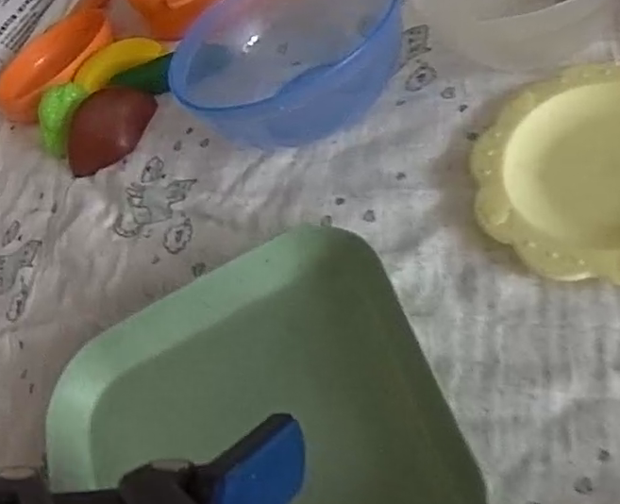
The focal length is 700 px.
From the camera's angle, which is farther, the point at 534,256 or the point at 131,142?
the point at 131,142

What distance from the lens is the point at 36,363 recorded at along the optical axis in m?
0.291

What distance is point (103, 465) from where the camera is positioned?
0.243 meters

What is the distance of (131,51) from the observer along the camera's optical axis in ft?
1.233

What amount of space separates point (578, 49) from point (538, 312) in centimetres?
11.2

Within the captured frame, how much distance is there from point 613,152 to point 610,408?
0.096m

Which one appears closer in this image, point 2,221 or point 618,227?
point 618,227

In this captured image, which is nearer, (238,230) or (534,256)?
(534,256)

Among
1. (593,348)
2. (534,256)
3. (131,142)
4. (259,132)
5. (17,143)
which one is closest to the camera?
(593,348)

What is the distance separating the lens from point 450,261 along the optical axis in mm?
231

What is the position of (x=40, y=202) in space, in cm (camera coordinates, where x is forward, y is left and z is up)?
(36.2, 14.9, 2.6)

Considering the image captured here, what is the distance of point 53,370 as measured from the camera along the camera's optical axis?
284 millimetres

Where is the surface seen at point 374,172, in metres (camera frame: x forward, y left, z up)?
(0.268, -0.024, 0.031)

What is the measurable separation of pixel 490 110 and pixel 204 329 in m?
0.136

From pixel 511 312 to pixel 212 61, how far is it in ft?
0.572

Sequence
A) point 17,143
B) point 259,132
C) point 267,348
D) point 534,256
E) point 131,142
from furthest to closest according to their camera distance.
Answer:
1. point 17,143
2. point 131,142
3. point 259,132
4. point 267,348
5. point 534,256

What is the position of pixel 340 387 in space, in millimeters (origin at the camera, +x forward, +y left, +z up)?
(220, -9, -42)

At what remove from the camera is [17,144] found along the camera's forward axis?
0.413 m

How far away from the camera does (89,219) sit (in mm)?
327

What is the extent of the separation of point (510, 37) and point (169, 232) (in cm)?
15.9

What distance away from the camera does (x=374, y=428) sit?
0.206 meters

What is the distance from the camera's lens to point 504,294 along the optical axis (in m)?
0.216

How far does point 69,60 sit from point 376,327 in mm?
322
